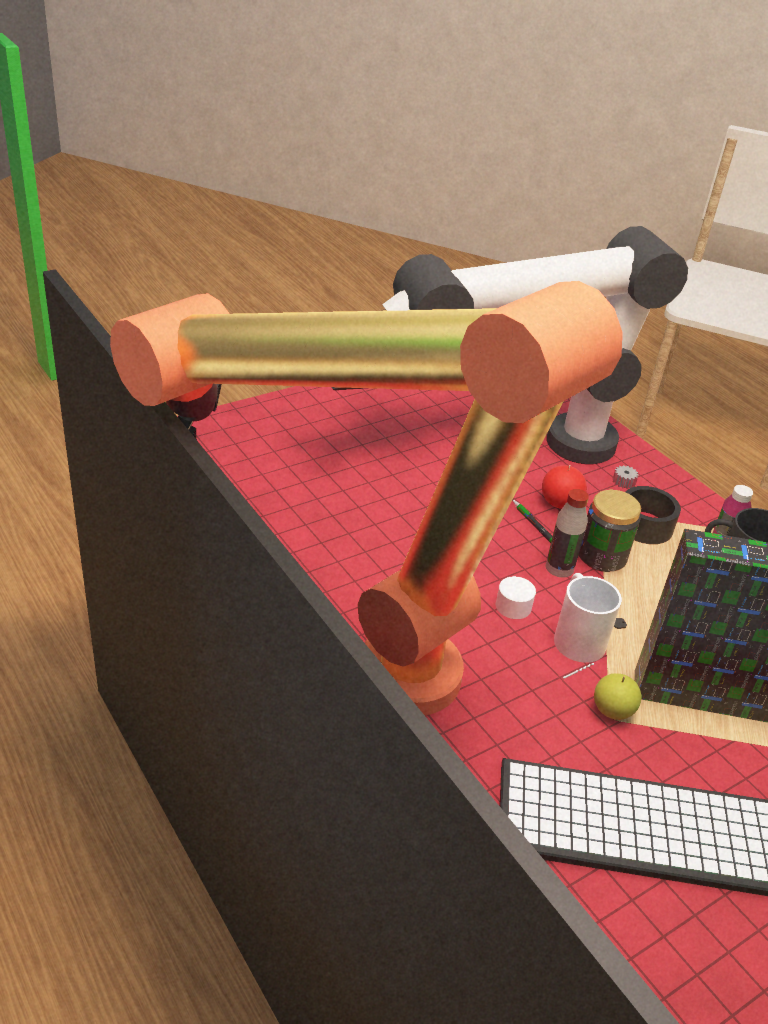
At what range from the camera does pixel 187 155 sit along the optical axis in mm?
4281

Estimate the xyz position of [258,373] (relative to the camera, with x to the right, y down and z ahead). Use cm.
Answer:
(-14.1, -15.6, 114.2)

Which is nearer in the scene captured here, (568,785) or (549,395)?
(549,395)

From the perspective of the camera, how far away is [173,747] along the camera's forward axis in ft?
5.61

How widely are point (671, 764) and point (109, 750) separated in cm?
117.5

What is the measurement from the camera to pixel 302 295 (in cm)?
363.3

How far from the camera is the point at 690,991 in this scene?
1.07 meters

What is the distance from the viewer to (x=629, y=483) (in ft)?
5.79

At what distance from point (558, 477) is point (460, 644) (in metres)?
0.38

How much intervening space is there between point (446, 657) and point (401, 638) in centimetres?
14.0

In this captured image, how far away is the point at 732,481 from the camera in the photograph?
2.95m

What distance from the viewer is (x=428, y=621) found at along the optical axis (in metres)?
1.24

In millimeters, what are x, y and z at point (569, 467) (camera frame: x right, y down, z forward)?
(306, -74, 1674)

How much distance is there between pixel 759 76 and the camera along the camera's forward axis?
10.849 feet

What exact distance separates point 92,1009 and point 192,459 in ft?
3.24

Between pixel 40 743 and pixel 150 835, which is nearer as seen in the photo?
pixel 150 835

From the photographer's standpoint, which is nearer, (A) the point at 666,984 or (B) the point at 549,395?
(B) the point at 549,395
